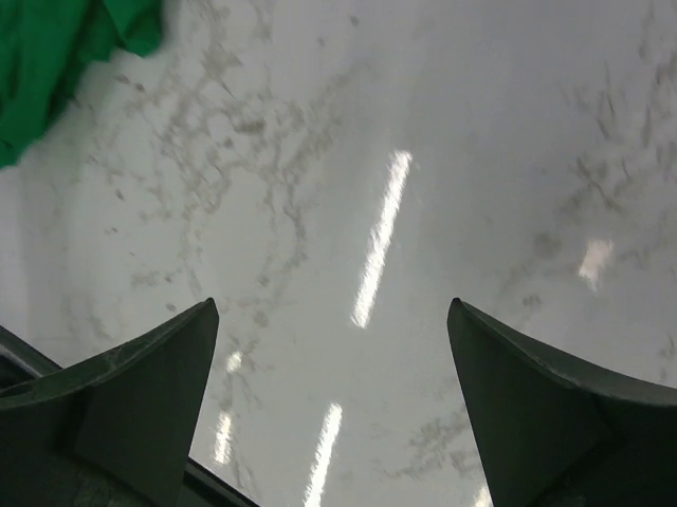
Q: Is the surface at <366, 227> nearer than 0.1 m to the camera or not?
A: No
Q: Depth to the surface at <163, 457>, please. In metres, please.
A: 0.104 m
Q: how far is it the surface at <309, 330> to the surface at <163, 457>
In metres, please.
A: 0.183 m
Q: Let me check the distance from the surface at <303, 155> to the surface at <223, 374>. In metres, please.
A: 0.188 m
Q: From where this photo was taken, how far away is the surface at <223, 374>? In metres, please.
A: 0.332 m
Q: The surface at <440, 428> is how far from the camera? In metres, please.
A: 0.254 m
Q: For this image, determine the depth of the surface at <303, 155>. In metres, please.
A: 0.260 m
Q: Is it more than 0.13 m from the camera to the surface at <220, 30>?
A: Yes
